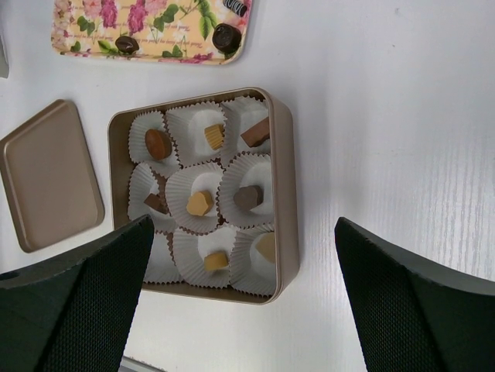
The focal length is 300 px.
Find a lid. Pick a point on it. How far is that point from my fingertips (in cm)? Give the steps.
Where the fingertips would meet: pixel (243, 222), depth ~ 14.9 cm
Lid: pixel (54, 198), depth ~ 44.4 cm
Forward = object depth - fingertip depth = 44.4 - 14.9 = 29.5 cm
Right of the fingertips ~ -28.4 cm
Down from the fingertips ~ 0.1 cm
Total distance = sqrt(forward**2 + right**2 + down**2) = sqrt(29.5**2 + (-28.4)**2 + 0.1**2) = 40.9 cm
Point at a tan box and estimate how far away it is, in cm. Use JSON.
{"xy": [279, 114], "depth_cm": 26.0}
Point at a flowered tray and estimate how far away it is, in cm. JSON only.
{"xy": [172, 30], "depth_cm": 34.2}
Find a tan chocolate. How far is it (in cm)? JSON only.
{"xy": [257, 135], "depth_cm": 28.6}
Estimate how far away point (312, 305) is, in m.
0.295
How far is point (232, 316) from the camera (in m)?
0.331
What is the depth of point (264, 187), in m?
0.305
